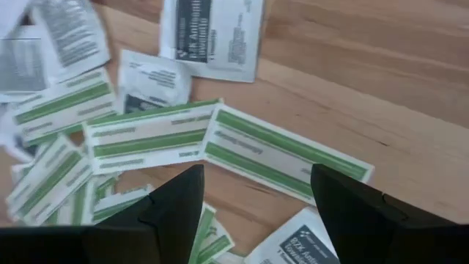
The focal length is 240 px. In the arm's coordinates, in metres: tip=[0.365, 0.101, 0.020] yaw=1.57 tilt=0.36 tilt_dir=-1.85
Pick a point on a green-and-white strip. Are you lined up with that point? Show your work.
Green-and-white strip: pixel (284, 155)
Going straight down, the gripper lands at: (273, 154)
Gap right in the image ~ 0.006 m
Gap up in the image ~ 0.000 m
Image right, in the arm's axes = (cos(yaw), sin(yaw)) = (cos(1.57), sin(1.57)) = (0.001, 1.000)
Image up, in the arm's axes = (-sin(yaw), cos(yaw)) = (-1.000, 0.001)
Move = gap right * image right + gap up * image up = 0.006 * (0.001, 1.000) + 0.000 * (-1.000, 0.001) = (0.000, 0.006) m
Target = tip + move = (0.365, 0.101) + (0.000, 0.006) = (0.365, 0.107) m
Distance to move = sqrt(0.000**2 + 0.006**2) = 0.006 m
Lined up (within 0.02 m)? 0.006 < 0.02, so yes
